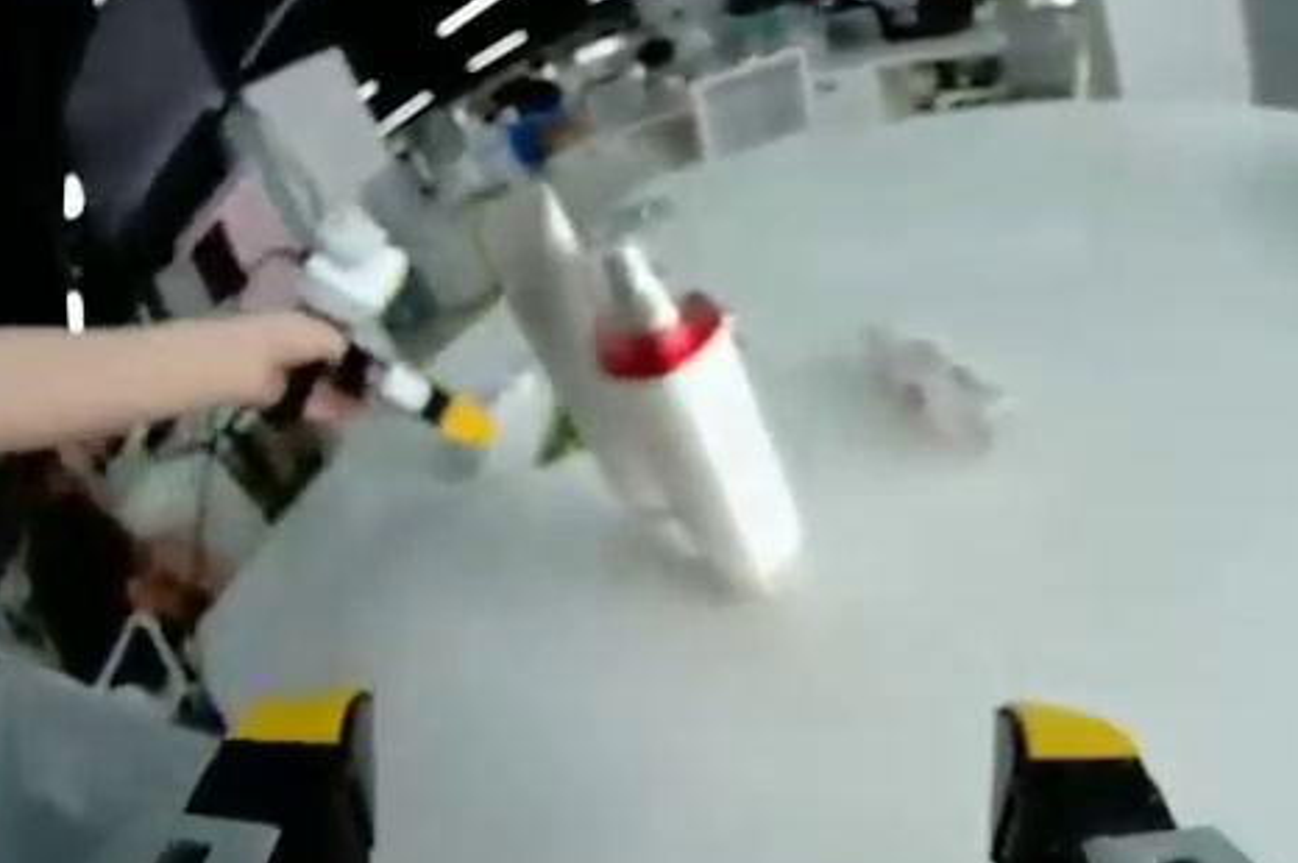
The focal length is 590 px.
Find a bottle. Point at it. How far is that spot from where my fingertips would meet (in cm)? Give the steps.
Where the fingertips would meet: at (725, 677), depth ≈ 12.8 cm
Bottle: at (692, 418), depth ≈ 20.0 cm
Ahead = object depth - fingertip depth = 20.0 - 12.8 = 7.2 cm
Right of the fingertips ≈ -0.6 cm
Down from the fingertips ≈ -6.1 cm
Distance = √(ahead² + right² + down²) = √(7.2² + (-0.6)² + (-6.1)²) = 9.5 cm
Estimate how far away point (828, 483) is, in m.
0.291
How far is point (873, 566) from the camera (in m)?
0.242
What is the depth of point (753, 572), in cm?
24.6
